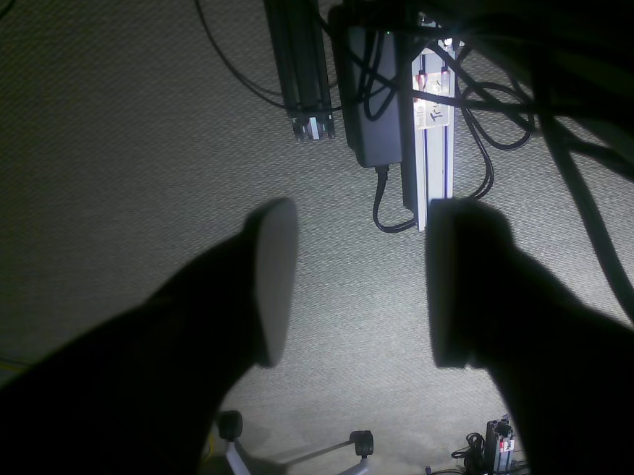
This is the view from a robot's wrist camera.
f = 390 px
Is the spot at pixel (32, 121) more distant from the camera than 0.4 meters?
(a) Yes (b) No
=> (a)
